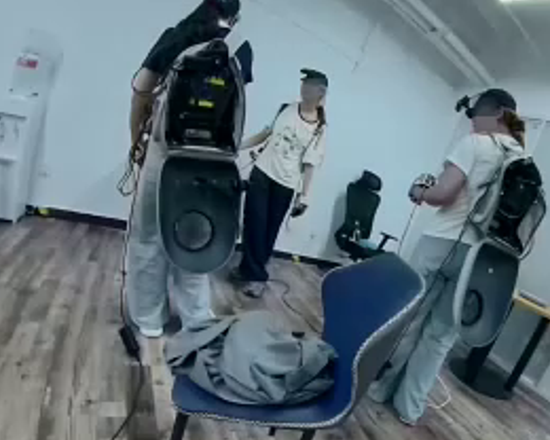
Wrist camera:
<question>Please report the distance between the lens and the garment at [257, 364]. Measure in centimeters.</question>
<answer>Somewhere near 69.8 cm.</answer>
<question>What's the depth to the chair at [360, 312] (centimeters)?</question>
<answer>The camera is 77.2 cm from the chair at [360, 312].</answer>
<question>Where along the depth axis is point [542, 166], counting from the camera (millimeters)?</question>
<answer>Maybe 2169 mm.</answer>
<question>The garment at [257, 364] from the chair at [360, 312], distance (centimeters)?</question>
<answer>About 28.7 cm apart.</answer>
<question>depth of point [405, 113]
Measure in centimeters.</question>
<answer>I'd say 328.7 cm.</answer>
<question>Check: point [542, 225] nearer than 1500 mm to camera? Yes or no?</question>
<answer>no</answer>
